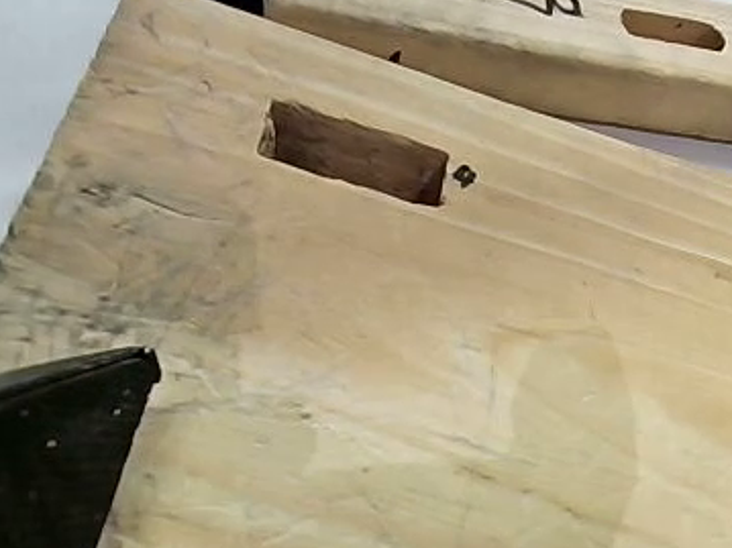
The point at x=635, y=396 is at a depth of 11.7 centimeters.
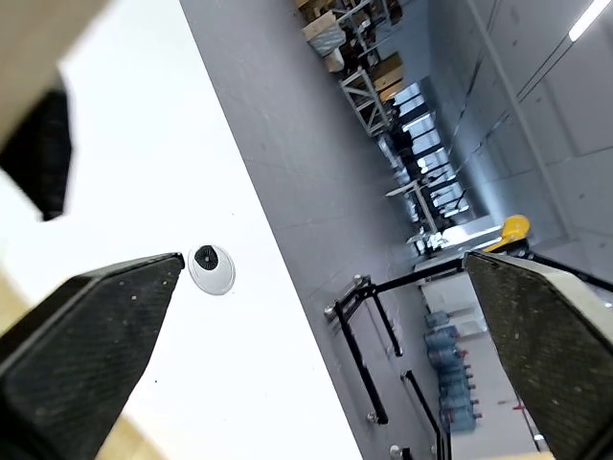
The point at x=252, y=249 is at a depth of 35.5 centimeters.
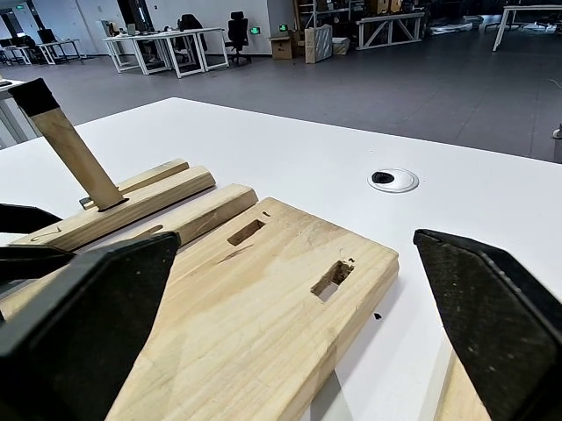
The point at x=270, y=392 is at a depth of 12.9 centimeters.
